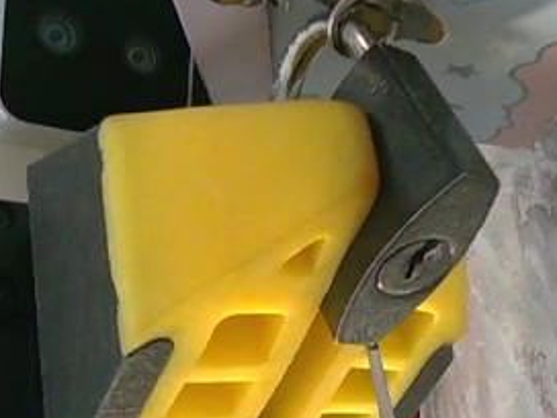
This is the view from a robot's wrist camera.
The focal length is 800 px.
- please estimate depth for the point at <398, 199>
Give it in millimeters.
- Approximately 100 mm
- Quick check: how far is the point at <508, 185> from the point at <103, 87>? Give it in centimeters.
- Approximately 16.7 cm
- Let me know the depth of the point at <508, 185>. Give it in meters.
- Approximately 0.296 m
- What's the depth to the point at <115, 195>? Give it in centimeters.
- Approximately 11.2 cm
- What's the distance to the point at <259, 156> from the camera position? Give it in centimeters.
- Approximately 10.7 cm
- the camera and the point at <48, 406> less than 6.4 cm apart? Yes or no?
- No
